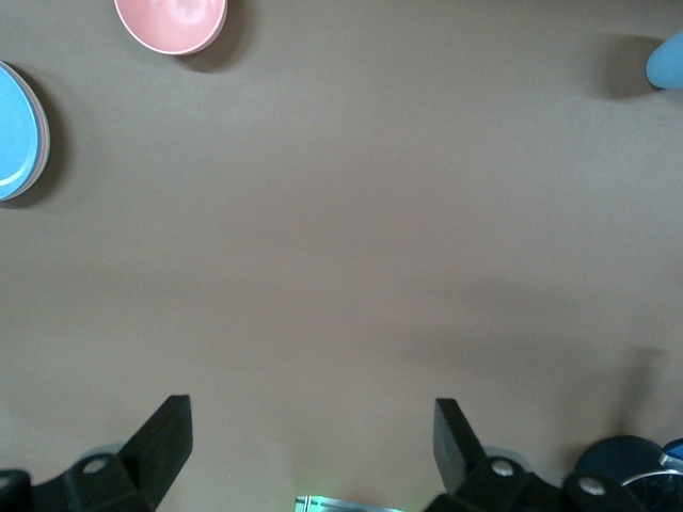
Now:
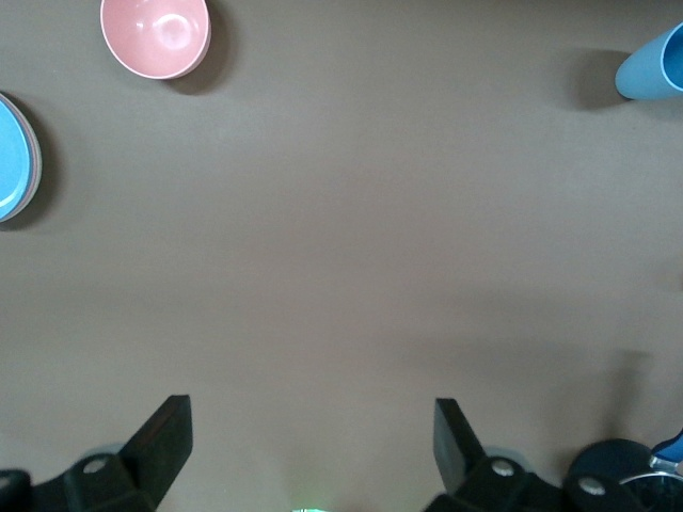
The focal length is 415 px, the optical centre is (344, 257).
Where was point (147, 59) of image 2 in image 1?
[160, 32]
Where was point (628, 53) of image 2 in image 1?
[661, 40]
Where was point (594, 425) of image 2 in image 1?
[605, 421]
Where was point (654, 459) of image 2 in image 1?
[665, 457]
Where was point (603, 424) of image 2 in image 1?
[613, 420]
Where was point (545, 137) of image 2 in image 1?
[570, 126]
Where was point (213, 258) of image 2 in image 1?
[224, 242]
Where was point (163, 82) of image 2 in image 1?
[176, 58]
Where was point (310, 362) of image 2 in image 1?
[319, 349]
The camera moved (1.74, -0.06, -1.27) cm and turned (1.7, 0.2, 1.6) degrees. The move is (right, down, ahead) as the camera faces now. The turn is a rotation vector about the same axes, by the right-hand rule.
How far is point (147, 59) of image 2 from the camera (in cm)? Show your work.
Match in image 1: (160, 32)
Lens distortion: small
Corrected for the turn = (160, 32) rotated by (-1.7, -0.2, -1.6) degrees = (155, 52)
Parallax in x = 155 - 147 = 8 px, too small to triangulate
Depth ≈ 54.5 cm
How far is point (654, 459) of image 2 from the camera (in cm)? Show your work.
Match in image 1: (665, 457)
Lens distortion: small
Corrected for the turn = (665, 457) rotated by (-1.7, -0.2, -1.6) degrees = (673, 463)
Parallax in x = 673 - 654 = 19 px
Pixels from centre = 673 - 344 = 329 px
Depth = (focal length × move right - pixels from centre × move ahead) / parallax = (415 × 1.74 - 329 × (-1.27)) / 19 = (722.1 - (-417.83)) / 19 = 1139.93 / 19 = 60.0 cm
